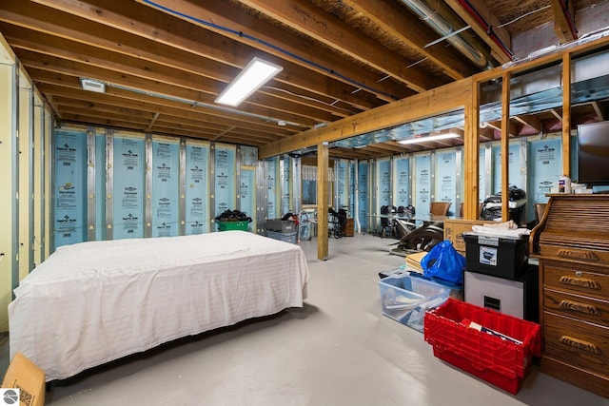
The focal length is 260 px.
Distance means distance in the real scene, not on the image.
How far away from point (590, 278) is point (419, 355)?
1286 mm

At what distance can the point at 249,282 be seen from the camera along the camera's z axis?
8.29 feet

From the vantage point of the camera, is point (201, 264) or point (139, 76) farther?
point (139, 76)

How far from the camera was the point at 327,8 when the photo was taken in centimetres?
231

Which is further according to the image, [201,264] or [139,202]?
[139,202]

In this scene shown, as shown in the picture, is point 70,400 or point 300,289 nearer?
point 70,400

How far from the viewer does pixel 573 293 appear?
178 cm

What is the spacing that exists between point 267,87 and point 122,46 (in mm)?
1649

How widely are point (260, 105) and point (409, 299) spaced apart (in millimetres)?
3339

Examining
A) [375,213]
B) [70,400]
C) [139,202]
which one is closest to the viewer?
[70,400]

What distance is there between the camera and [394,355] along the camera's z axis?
2.15 m

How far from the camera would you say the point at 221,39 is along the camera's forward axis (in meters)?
2.72

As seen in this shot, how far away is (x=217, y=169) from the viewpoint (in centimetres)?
663

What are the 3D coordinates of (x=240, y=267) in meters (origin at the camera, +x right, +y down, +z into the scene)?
(-0.61, 0.61, 2.46)

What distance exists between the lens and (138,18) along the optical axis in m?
2.30

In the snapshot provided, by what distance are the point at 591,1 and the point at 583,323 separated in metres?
2.50

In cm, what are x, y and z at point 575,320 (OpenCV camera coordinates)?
(184, 80, 176)

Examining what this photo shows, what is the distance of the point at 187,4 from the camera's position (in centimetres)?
210

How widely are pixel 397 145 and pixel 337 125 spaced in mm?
3250

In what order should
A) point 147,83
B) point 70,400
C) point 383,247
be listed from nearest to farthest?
1. point 70,400
2. point 147,83
3. point 383,247

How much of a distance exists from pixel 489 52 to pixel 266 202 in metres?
5.71

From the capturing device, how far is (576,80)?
7.68 feet

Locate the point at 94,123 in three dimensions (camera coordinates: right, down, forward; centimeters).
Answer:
(-413, -157, 512)
